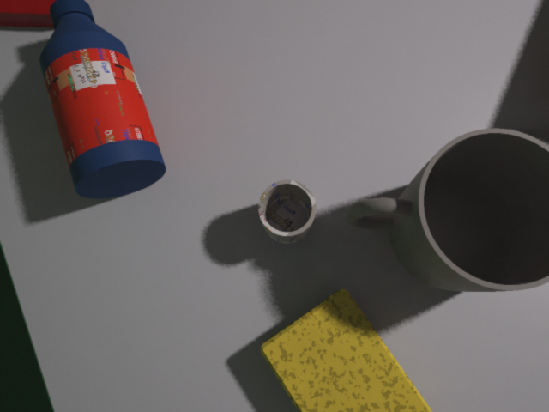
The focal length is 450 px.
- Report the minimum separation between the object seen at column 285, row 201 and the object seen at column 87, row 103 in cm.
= 7.4
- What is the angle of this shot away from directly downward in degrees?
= 13
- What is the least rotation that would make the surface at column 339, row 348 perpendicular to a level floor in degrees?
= 90
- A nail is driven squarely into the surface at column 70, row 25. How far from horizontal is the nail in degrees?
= 57
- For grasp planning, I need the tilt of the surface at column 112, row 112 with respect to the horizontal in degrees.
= 27
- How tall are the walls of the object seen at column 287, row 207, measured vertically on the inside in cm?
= 4.0
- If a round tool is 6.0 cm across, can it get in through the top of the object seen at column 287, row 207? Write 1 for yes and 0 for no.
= 0
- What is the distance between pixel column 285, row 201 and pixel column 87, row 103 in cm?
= 15.2
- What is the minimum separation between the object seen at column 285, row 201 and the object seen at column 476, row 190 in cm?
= 1.9
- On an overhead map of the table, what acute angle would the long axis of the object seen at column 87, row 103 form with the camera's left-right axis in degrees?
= 70
